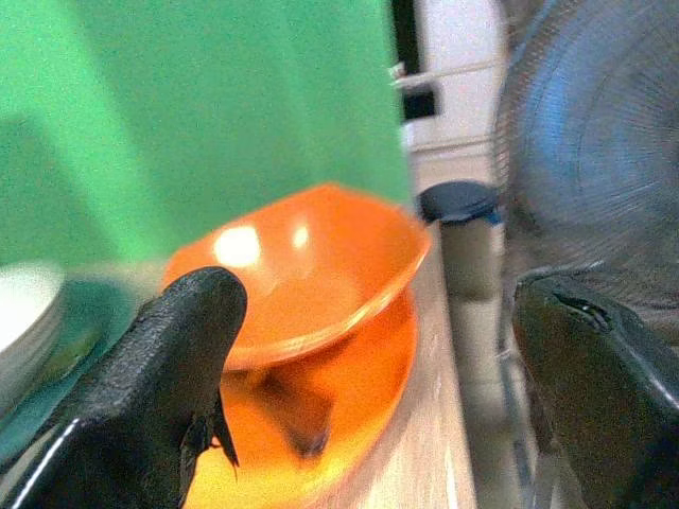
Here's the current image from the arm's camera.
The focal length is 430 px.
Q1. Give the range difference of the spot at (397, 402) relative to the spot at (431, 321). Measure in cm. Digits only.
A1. -5.9

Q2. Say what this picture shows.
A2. A close-up view between two dark gripper fingers shows a glossy orange dish on a wooden surface, with a green panel behind it.

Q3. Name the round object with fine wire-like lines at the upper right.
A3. A fan grille, it appears

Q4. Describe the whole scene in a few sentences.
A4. A shiny orange dish, tilted up at an angle, sits on a light wooden surface in front of a bright green panel, with part of a white rounded object at the left edge. Two dark gripper fingers reach in from the lower left and right. In the background on the right are a round wire grille, like that of a fan, and a container with a dark lid.

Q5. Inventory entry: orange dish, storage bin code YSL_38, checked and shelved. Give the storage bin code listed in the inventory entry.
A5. The storage bin code is YSL_38.

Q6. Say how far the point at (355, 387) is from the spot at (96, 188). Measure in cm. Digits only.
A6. 33.5

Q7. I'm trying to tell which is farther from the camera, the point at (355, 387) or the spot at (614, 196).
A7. spot at (614, 196)

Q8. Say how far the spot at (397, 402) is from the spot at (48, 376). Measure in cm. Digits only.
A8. 25.4

